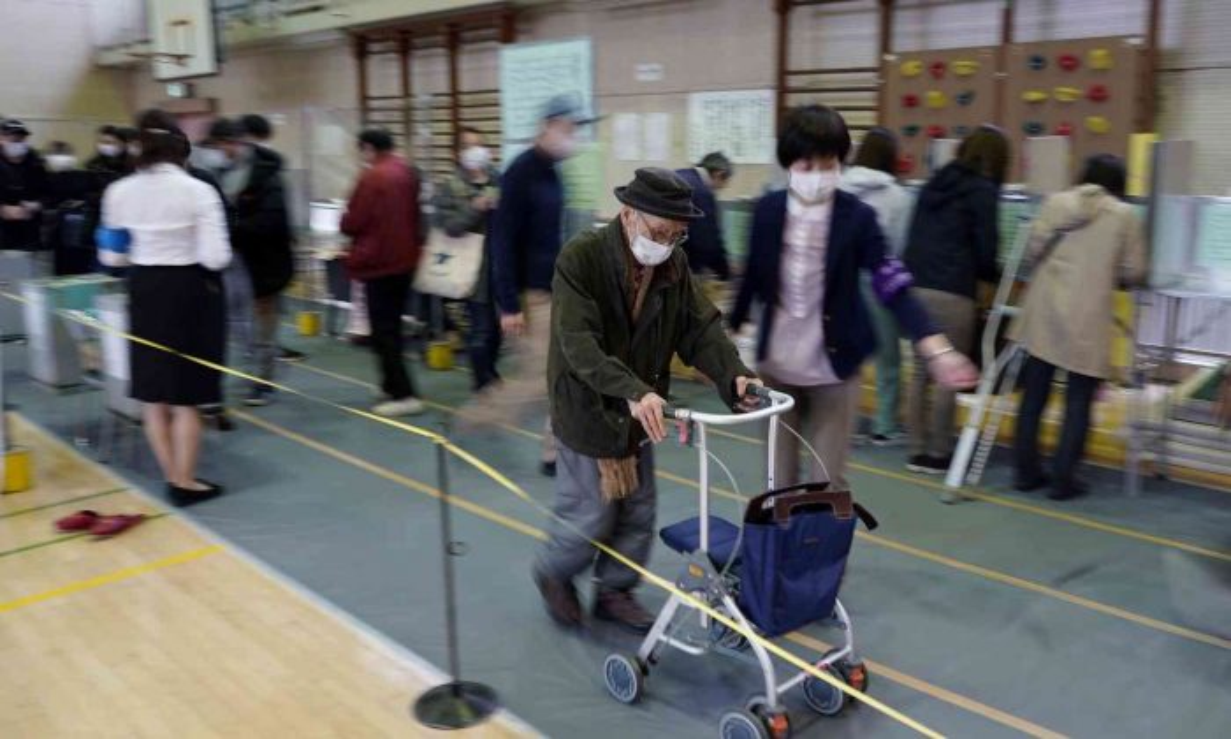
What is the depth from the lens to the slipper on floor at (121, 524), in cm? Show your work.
Edges: (91, 526), (144, 521)
Physical size parallel to the image plane ~ 19.9 cm
Size in the image = sqrt((144 - 91)**2 + (526 - 521)**2) = 53 px
Focal length ~ 1020 px
Distance = focal length * physical size / size in the image = 1020 * 19.9 / 53 = 383.0 cm
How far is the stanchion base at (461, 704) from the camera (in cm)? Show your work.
Edges: (413, 716), (498, 695)
Physical size parallel to the image plane ~ 22.2 cm
Size in the image = sqrt((498 - 413)**2 + (716 - 695)**2) = 88 px
Distance = focal length * physical size / size in the image = 1020 * 22.2 / 88 = 257.3 cm
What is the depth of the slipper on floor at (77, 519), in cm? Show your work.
Edges: (54, 524), (99, 517)
Physical size parallel to the image plane ~ 17.2 cm
Size in the image = sqrt((99 - 54)**2 + (524 - 517)**2) = 46 px
Distance = focal length * physical size / size in the image = 1020 * 17.2 / 46 = 381.4 cm
